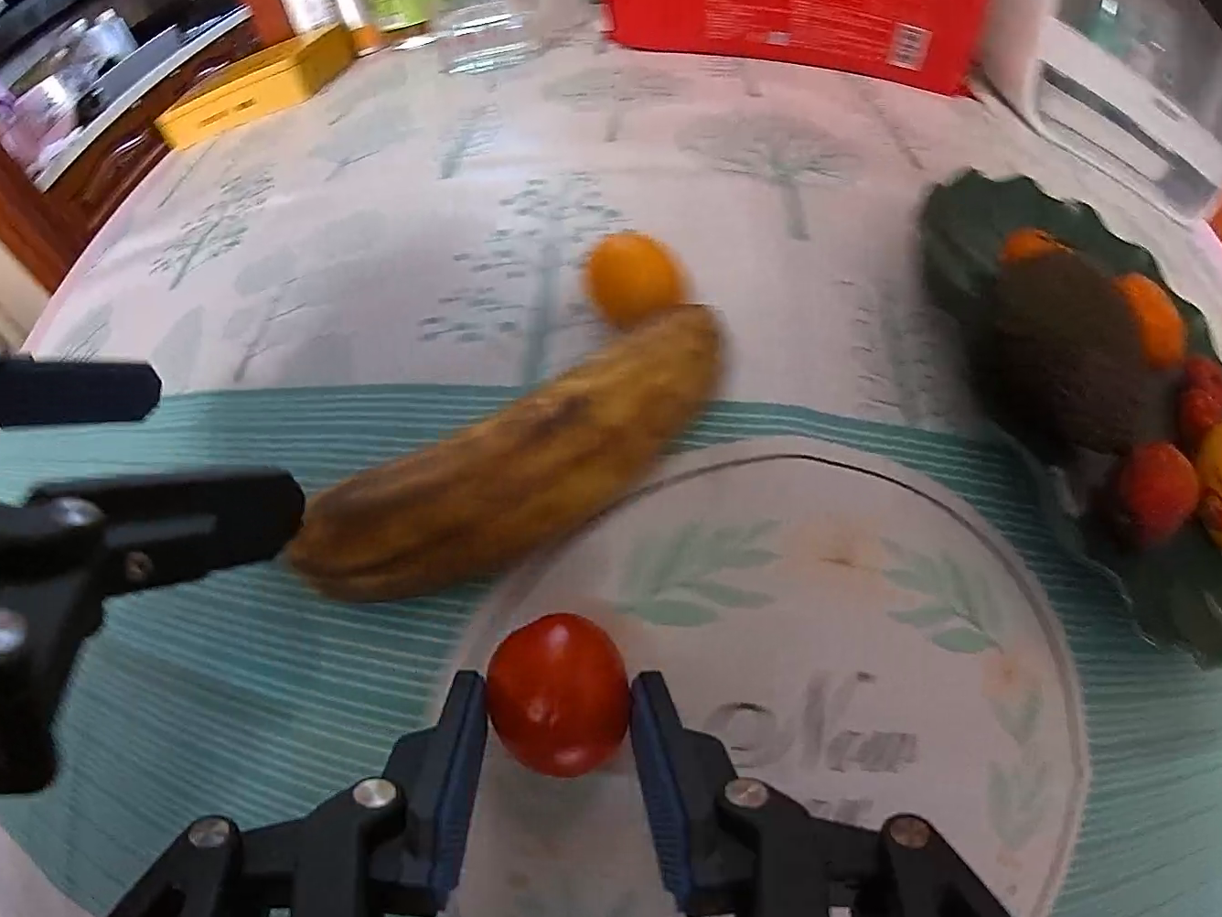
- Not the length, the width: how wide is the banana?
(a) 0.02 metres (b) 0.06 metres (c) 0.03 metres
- (c)
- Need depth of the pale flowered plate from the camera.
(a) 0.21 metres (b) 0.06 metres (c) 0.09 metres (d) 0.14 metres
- (d)
